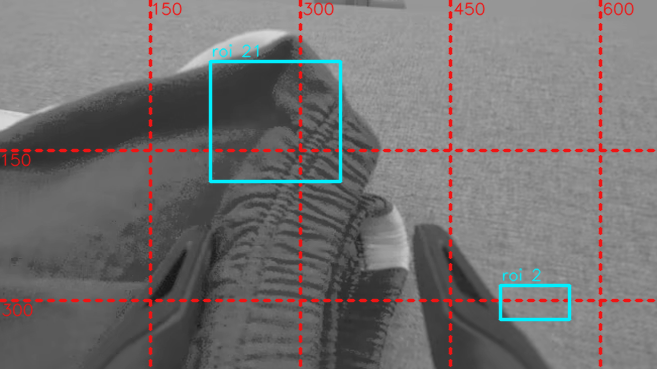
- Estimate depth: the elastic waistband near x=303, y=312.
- around 9.2 cm
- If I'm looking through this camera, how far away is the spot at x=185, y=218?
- around 12.2 cm
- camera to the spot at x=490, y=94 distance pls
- around 21.9 cm
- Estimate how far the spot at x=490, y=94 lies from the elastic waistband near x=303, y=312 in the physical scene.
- around 16.0 cm
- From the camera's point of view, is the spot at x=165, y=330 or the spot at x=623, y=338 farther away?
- the spot at x=623, y=338
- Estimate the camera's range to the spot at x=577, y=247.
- around 15.8 cm
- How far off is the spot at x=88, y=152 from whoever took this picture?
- around 15.2 cm
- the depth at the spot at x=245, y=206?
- around 10.4 cm
